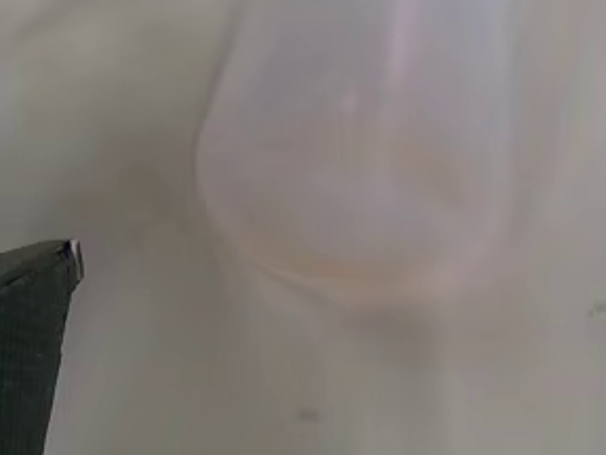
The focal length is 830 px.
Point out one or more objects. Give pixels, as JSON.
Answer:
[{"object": "upright bottle", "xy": [384, 32]}]

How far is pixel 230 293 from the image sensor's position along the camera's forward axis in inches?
8.61

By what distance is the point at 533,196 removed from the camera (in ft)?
0.831

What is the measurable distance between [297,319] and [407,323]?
0.028 m

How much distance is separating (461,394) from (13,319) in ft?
0.457

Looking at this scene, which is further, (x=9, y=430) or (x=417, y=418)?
(x=417, y=418)

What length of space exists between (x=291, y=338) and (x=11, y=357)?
5.23 inches

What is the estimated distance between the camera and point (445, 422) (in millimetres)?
194

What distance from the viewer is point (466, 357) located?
20.9cm

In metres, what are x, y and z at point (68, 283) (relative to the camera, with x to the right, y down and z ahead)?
(-0.029, 0.007, 0.103)

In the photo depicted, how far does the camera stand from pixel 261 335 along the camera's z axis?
8.25 inches

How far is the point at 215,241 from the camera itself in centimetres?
23.1

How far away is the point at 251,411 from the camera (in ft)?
0.633

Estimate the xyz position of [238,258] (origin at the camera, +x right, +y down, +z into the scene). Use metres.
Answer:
(-0.017, 0.008, 0.228)

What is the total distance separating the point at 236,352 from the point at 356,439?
0.037 meters

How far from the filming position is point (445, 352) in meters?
0.209

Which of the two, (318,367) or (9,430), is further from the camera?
(318,367)
